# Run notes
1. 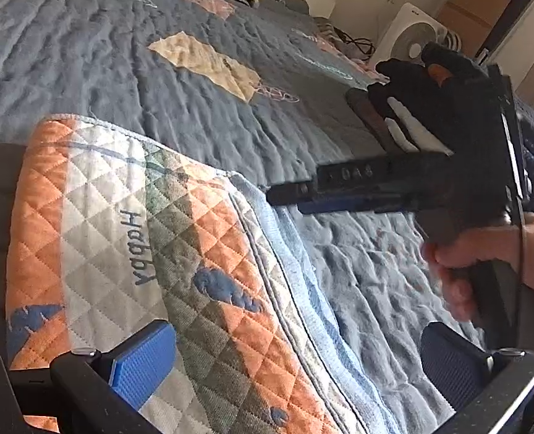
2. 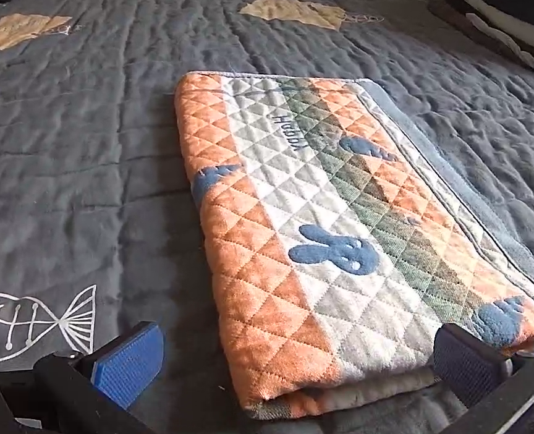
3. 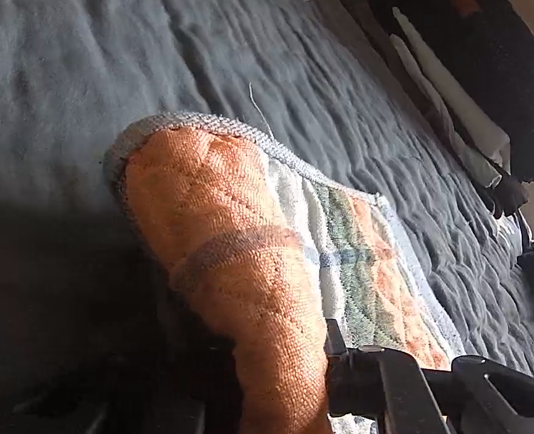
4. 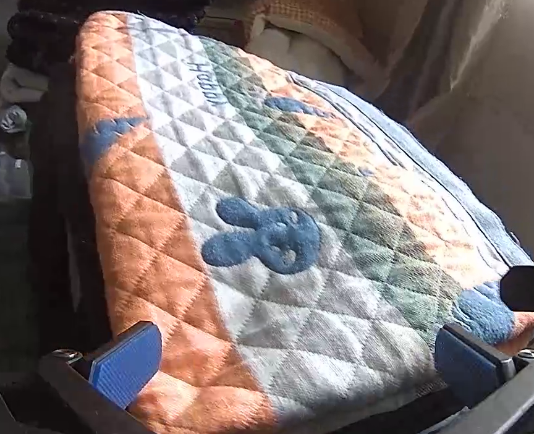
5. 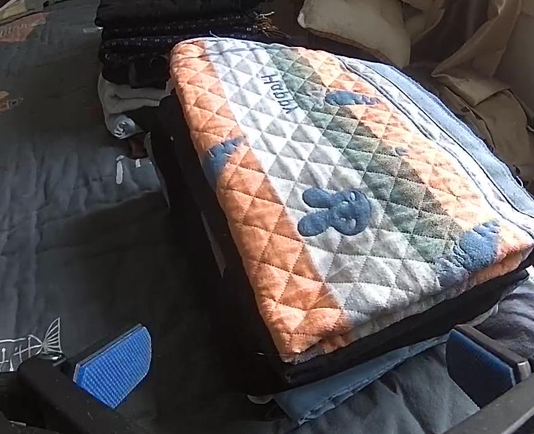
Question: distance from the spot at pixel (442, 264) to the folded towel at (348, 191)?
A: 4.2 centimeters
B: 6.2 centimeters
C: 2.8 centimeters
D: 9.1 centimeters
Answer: D

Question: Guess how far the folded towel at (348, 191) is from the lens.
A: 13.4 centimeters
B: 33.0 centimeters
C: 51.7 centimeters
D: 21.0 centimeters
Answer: B

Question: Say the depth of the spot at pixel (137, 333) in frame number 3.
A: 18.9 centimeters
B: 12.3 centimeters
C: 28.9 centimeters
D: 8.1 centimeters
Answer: B

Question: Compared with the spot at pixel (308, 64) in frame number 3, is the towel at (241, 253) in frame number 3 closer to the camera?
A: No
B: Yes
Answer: B

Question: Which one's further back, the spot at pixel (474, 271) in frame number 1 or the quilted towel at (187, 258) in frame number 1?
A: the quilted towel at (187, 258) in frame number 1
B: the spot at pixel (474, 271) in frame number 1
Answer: A

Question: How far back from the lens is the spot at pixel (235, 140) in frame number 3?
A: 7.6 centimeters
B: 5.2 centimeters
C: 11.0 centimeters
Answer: C

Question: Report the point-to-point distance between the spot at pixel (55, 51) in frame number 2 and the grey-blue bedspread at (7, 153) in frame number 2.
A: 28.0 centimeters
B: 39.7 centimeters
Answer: A

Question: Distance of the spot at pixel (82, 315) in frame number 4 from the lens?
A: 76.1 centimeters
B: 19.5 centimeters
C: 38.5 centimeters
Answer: B

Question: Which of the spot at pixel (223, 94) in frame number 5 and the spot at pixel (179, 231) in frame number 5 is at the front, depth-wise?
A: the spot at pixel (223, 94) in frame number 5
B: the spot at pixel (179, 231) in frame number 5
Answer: A

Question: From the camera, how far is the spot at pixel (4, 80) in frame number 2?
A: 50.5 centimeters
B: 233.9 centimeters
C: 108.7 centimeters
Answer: A

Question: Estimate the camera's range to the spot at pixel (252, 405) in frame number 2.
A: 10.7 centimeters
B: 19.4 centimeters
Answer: B

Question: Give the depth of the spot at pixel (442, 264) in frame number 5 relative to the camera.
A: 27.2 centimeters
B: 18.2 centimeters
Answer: A

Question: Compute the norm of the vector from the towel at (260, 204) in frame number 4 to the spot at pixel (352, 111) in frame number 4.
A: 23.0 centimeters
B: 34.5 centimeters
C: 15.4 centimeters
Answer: C

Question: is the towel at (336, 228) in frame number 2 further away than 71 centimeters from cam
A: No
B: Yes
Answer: A

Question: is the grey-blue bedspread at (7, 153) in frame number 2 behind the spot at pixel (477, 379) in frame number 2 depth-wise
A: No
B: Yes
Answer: B

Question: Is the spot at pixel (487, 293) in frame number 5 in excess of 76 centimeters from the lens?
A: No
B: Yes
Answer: A

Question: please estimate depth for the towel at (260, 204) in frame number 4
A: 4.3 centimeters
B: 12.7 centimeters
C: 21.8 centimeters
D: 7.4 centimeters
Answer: C

